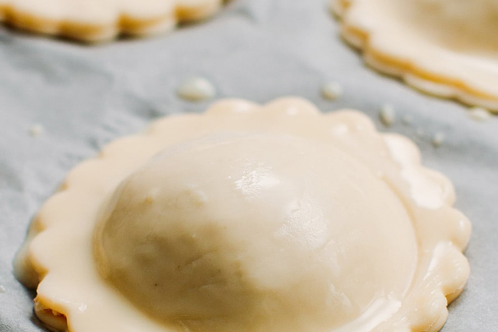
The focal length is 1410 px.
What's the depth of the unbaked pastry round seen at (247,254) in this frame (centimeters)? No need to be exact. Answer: Approx. 28 centimetres.
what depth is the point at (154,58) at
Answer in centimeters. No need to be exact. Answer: Approx. 35 centimetres.
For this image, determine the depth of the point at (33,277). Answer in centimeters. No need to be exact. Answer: Approx. 29 centimetres.
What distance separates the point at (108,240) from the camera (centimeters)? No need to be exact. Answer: Approx. 29 centimetres.
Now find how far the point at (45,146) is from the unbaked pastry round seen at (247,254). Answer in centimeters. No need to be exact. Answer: Approx. 7 centimetres.
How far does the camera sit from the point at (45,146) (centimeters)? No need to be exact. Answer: Approx. 32 centimetres.
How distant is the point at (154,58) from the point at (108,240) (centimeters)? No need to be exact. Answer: Approx. 7 centimetres.
